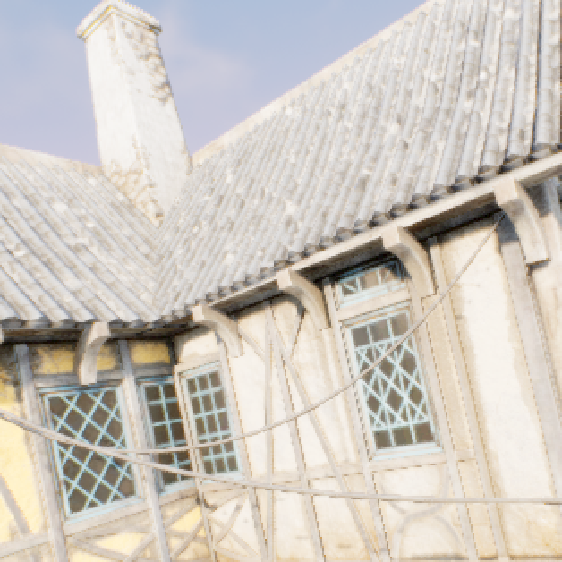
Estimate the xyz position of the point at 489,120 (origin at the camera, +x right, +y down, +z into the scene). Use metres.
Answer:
(1.66, -1.23, 4.61)

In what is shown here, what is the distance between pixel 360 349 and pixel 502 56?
2.86 meters

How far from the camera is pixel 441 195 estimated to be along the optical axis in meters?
4.40

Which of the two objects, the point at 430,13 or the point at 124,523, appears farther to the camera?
the point at 430,13

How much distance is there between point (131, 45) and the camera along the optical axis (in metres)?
9.87

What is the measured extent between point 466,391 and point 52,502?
397 centimetres

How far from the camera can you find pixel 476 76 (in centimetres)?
543

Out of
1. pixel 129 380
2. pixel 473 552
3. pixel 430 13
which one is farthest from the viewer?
pixel 430 13

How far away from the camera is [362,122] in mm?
6461

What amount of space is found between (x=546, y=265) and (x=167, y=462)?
15.0ft

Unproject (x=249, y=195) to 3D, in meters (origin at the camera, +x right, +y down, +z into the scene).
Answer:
(-0.33, -0.96, 7.20)

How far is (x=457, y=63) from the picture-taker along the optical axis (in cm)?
584

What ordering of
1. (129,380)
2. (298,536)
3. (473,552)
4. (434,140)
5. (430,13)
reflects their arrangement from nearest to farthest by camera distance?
(473,552)
(434,140)
(298,536)
(129,380)
(430,13)

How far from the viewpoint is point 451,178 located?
4.39 m

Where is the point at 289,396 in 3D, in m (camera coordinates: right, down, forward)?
(0.09, 1.19, 5.75)

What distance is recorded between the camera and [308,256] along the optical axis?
5236mm

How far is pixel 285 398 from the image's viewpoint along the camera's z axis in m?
5.78

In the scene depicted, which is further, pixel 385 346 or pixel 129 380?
pixel 129 380

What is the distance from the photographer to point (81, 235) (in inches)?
301

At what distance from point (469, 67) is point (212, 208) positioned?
3615mm

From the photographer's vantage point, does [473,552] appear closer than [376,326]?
Yes

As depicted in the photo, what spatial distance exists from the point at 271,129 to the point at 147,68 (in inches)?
111

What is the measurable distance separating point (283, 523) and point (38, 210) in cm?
488
